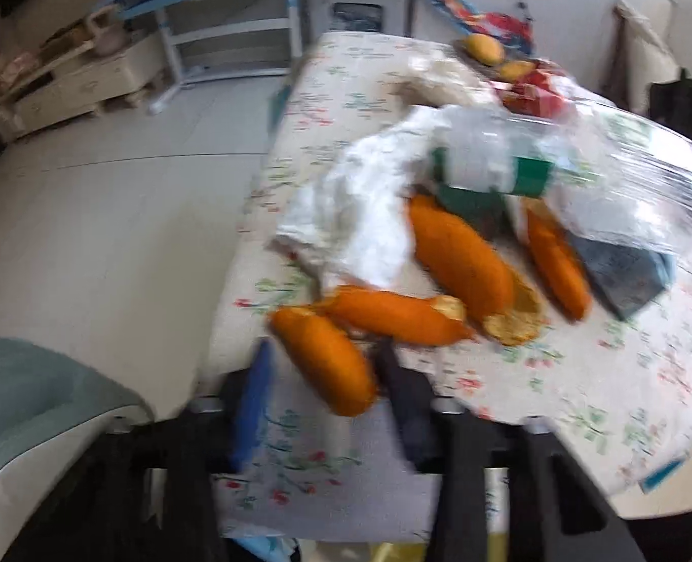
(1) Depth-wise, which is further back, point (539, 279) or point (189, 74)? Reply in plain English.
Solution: For point (539, 279) versus point (189, 74), the deeper object is point (189, 74).
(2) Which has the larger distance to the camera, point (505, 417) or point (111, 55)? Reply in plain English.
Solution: Comparing how far point (505, 417) and point (111, 55) are from the camera, the farther is point (111, 55).
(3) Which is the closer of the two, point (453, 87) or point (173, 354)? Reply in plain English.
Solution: Checking point (453, 87) against point (173, 354), the one with less depth is point (453, 87).
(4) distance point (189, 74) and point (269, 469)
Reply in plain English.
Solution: A string stretched from point (189, 74) to point (269, 469) would measure 1621mm.
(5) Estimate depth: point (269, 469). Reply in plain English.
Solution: From the lens, point (269, 469) is about 101mm away.
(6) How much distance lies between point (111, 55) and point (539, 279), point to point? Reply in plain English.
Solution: The direct distance between point (111, 55) and point (539, 279) works out to 1585mm.
